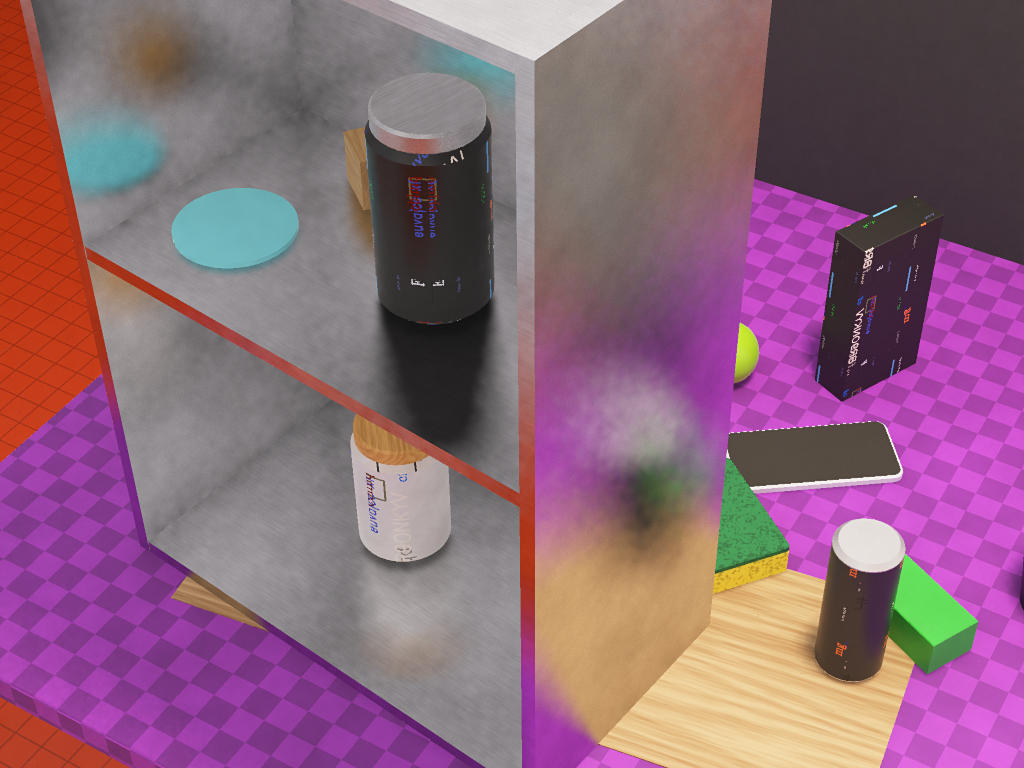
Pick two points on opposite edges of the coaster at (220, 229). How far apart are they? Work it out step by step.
True span ≈ 8.9 cm
Edges: (172, 237), (297, 219)
Span in pixels = √((297 − 172)² + (237 − 219)²) = 126 px
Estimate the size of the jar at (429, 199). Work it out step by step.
True span ≈ 16.5 cm
Edges: (427, 73), (432, 323)
Span in pixels = √((432 − 427)² + (323 − 73)²) = 250 px
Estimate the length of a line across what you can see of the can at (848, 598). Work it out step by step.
True span ≈ 5.2 cm
Edges: (823, 594), (893, 606)
Span in pixels = √((893 − 823)² + (606 − 594)²) = 71 px
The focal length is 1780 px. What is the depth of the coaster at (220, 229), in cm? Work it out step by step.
Depth = focal length × true span ÷ span in pixels = 1780 × 8.9 ÷ 126 = 125.7 cm
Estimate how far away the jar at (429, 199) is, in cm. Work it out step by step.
Depth = focal length × true span ÷ span in pixels = 1780 × 16.5 ÷ 250 = 117.5 cm
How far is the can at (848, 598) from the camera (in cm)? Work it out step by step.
Depth = focal length × true span ÷ span in pixels = 1780 × 5.2 ÷ 71 = 130.4 cm
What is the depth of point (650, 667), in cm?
134.9
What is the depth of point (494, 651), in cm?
138.0
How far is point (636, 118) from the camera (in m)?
0.969
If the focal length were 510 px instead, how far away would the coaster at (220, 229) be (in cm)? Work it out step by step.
Depth = focal length × true span ÷ span in pixels = 510 × 8.9 ÷ 126 = 36.0 cm
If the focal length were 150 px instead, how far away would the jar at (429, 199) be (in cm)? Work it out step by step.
Depth = focal length × true span ÷ span in pixels = 150 × 16.5 ÷ 250 = 9.9 cm
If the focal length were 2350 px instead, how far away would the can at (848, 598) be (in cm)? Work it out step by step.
Depth = focal length × true span ÷ span in pixels = 2350 × 5.2 ÷ 71 = 172.1 cm
